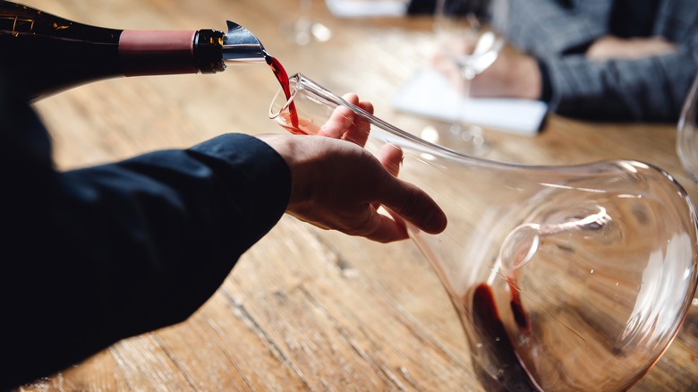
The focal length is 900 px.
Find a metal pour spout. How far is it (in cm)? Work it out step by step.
Location: (242, 46)
Edge pixels: (225, 34), (265, 61)
Span in the image = sqrt((265 - 225)^2 + (61 - 34)^2) = 48 px
Real span: about 3.8 cm
Distance = focal length * real span / span in the image = 900 * 3.8 / 48 = 71.2 cm
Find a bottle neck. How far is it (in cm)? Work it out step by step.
Location: (170, 52)
Edge pixels: (118, 53), (221, 51)
Span in the image = sqrt((221 - 118)^2 + (53 - 51)^2) = 103 px
Real span: about 8.1 cm
Distance = focal length * real span / span in the image = 900 * 8.1 / 103 = 70.8 cm
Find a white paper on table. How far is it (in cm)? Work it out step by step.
Location: (472, 111)
Edge pixels: (398, 91), (541, 122)
Span in the image = sqrt((541 - 398)^2 + (122 - 91)^2) = 146 px
Real span: about 19.4 cm
Distance = focal length * real span / span in the image = 900 * 19.4 / 146 = 119.6 cm
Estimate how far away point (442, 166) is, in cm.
75.6
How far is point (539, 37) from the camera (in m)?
1.334
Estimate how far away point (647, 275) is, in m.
0.692
